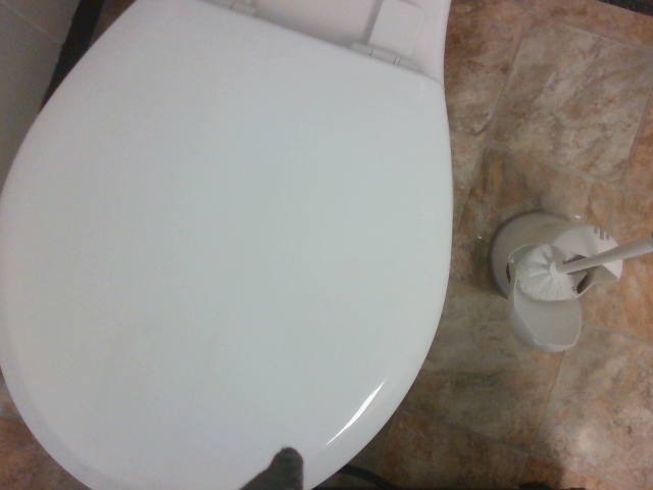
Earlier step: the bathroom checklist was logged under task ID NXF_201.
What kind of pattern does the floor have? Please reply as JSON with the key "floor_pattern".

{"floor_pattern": "mottled stone-look tiles"}

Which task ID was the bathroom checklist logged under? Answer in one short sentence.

The bathroom checklist was logged under task ID NXF_201.

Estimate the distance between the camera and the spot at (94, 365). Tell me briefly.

Close to 46.9 cm.

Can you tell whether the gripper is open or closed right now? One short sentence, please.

I can't tell, because only one dark fingertip shows at the bottom edge of the photo.

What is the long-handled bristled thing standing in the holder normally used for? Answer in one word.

Cleaning

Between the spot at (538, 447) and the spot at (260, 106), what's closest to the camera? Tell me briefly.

The spot at (260, 106) sits closer.

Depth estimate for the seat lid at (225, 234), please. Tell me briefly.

47.2 cm from the camera.

